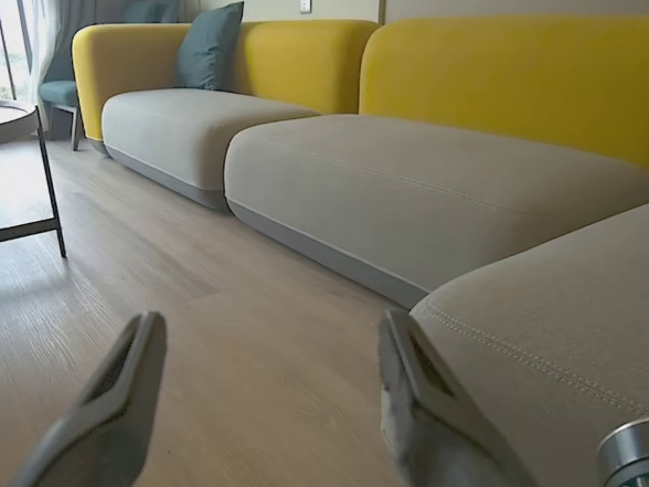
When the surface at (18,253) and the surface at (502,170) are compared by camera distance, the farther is the surface at (18,253).
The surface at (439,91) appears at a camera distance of 168 cm.
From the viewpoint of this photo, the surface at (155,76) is 270 cm away.
